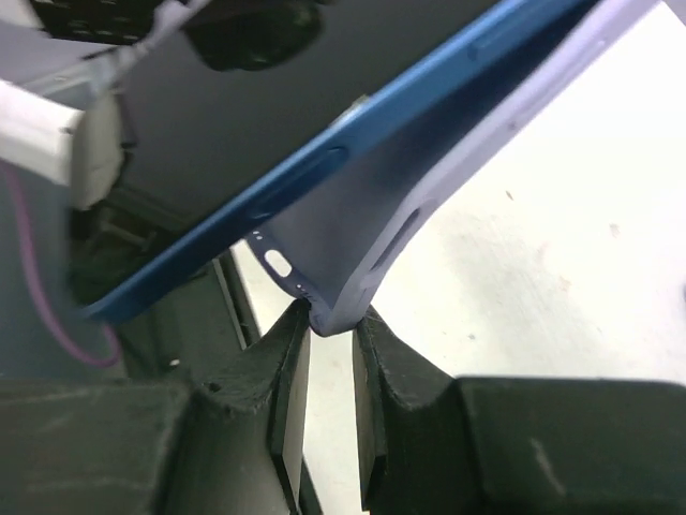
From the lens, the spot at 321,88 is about 64 mm away.
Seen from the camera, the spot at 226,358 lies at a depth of 480 mm.
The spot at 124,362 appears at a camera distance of 485 mm.
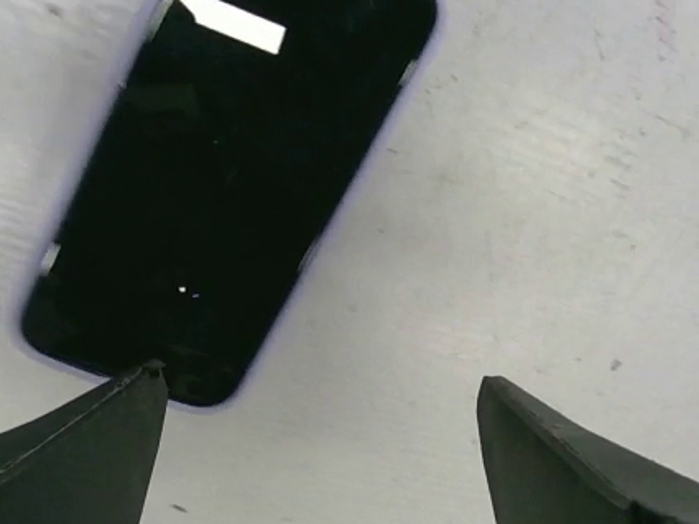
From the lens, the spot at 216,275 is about 204 mm away.
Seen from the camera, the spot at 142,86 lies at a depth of 182 mm.
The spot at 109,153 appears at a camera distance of 185 mm.
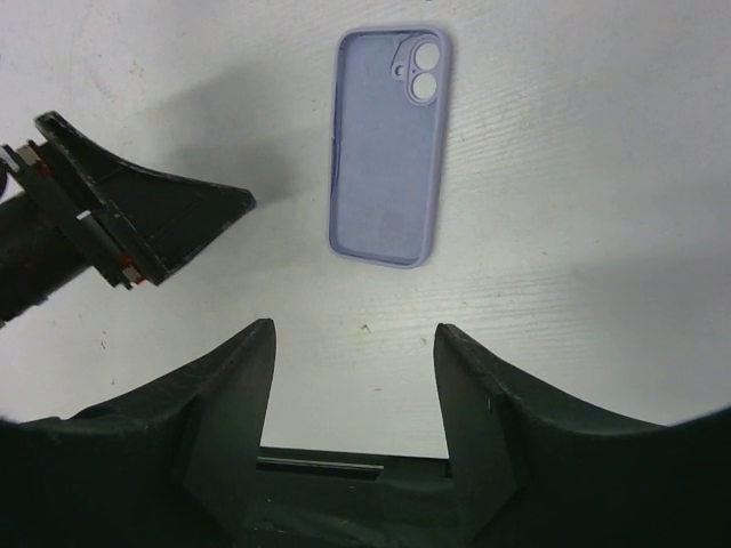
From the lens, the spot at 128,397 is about 82 mm away.
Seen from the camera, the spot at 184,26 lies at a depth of 347 mm.
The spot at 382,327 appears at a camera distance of 333 mm.
